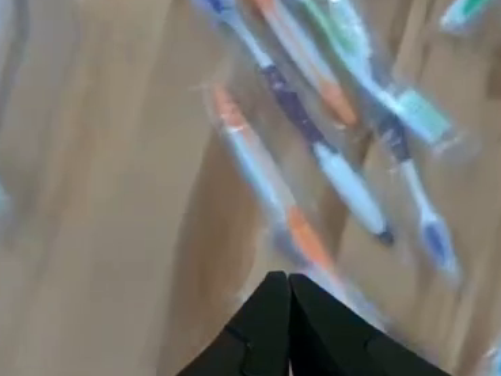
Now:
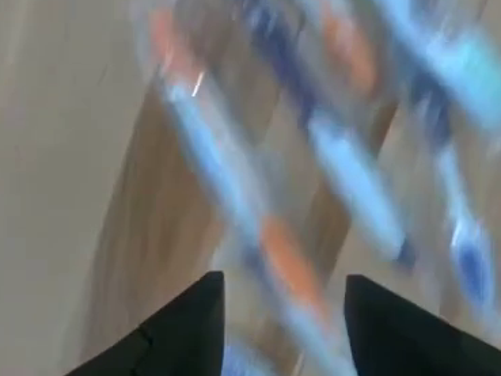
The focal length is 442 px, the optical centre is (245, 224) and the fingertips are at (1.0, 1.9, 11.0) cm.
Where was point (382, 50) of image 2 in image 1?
[358, 104]
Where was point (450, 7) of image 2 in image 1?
[398, 75]
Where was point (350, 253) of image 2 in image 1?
[349, 234]
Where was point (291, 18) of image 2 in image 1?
[300, 84]
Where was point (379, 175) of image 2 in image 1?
[364, 180]
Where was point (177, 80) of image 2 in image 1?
[229, 124]
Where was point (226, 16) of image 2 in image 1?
[259, 88]
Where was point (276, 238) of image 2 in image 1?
[298, 223]
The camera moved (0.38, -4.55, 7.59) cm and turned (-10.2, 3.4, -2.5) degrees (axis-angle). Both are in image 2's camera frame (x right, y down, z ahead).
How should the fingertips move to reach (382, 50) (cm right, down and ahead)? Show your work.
In image 1: (358, 104)
Lens distortion: small
Corrected for the turn = (358, 104) rotated by (10.2, -3.4, 2.5) degrees = (344, 22)
Disparity in x = 344 - 382 = -38 px
Pixels from centre = 344 - 245 = 99 px
Depth = (focal length × move right - pixels from centre × move ahead) / disparity = (442 × 0.38 - 99 × 7.59) / (-38) = (167.96 - 751.41) / (-38) = -583.45 / (-38) = 15.4 cm
Right of the camera = (x - centre x) × depth / focal length = (382 - 245) × 15.4 / 442 = 4.8 cm
Down from the camera = (y - centre y) × depth / focal length = (50 - 224) × 15.4 / 442 = -6.1 cm
Offset = (right, down, depth) - fingertips = (4.8, -6.1, 15.4) - (1.0, 1.9, 11.0) = (3.8, -8.0, 4.4) cm
If I closed now, would that point be between the fingertips? no
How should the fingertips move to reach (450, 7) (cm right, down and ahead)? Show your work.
In image 1: (398, 75)
Lens distortion: small
Corrected for the turn = (398, 75) rotated by (10.2, -3.4, 2.5) degrees = (388, -8)
Disparity in x = 388 - 450 = -62 px
Pixels from centre = 388 - 245 = 143 px
Depth = (focal length × move right - pixels from centre × move ahead) / disparity = (442 × 0.38 - 143 × 7.59) / (-62) = (167.96 - 1085.37) / (-62) = -917.41 / (-62) = 14.8 cm
Right of the camera = (x - centre x) × depth / focal length = (450 - 245) × 14.8 / 442 = 6.9 cm
Down from the camera = (y - centre y) × depth / focal length = (7 - 224) × 14.8 / 442 = -7.3 cm
Offset = (right, down, depth) - fingertips = (6.9, -7.3, 14.8) - (1.0, 1.9, 11.0) = (5.9, -9.2, 3.8) cm
If I closed now, would that point be between the fingertips? no
